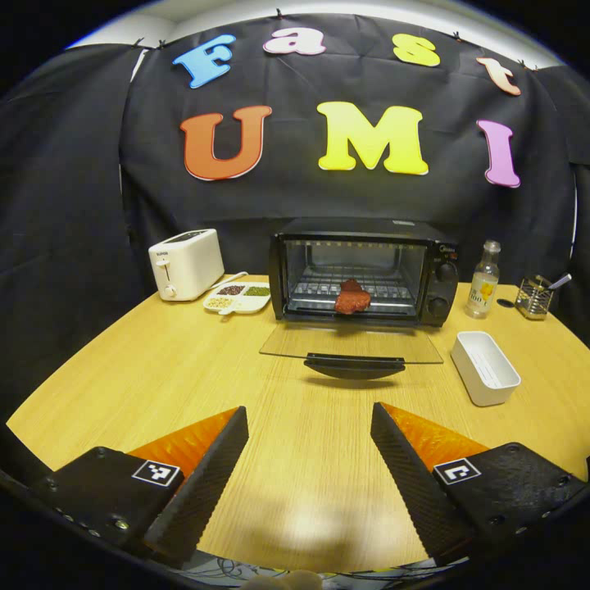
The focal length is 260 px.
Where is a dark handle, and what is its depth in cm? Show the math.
Pixel: (352, 365)
Opposite edges: (304, 364), (404, 370)
Span in pixels = √((404 - 304)² + (370 - 364)²) = 100 px
Real span ≈ 12.8 cm
Distance from the camera = focal length · real span / span in pixels = 260 · 12.8 / 100 = 33.3 cm
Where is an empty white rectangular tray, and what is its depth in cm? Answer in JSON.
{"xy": [484, 367], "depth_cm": 34.1}
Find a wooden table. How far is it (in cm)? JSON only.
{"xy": [250, 393], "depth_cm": 32.3}
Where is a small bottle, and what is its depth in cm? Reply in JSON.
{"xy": [483, 280], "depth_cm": 44.2}
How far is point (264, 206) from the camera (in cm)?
68.6
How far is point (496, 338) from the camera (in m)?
0.416
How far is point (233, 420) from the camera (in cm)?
12.1
